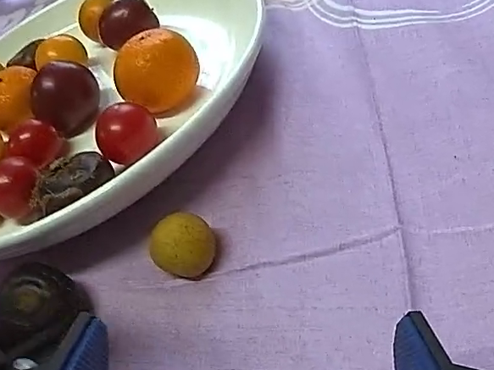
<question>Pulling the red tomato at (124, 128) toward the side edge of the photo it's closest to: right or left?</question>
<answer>Left.</answer>
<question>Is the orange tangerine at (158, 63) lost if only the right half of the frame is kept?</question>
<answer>Yes.</answer>
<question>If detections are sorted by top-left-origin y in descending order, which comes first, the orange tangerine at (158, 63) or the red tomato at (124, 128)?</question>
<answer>The red tomato.</answer>
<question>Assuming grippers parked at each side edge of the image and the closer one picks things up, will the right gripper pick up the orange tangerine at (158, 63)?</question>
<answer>No.</answer>
